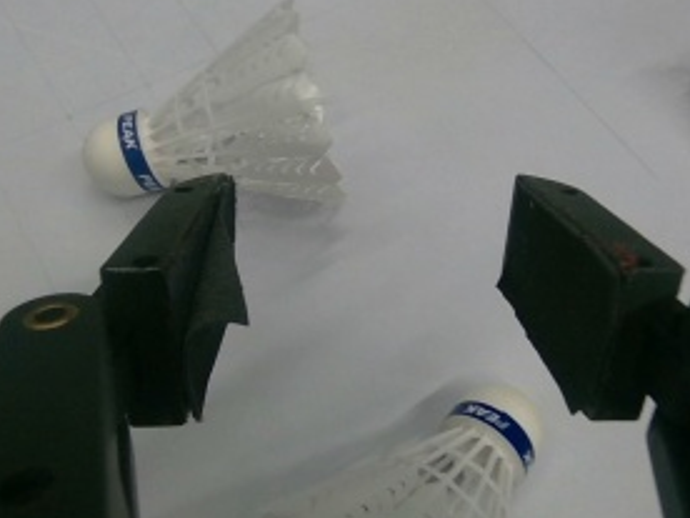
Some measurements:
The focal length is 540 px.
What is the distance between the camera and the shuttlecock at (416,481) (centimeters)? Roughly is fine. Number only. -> 13
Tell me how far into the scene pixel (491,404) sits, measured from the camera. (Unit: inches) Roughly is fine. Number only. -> 6
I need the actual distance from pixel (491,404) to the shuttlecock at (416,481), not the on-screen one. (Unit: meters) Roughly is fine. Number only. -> 0.03
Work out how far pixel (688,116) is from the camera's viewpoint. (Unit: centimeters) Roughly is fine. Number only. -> 24
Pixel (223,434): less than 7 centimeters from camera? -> No.
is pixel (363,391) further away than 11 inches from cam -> No.
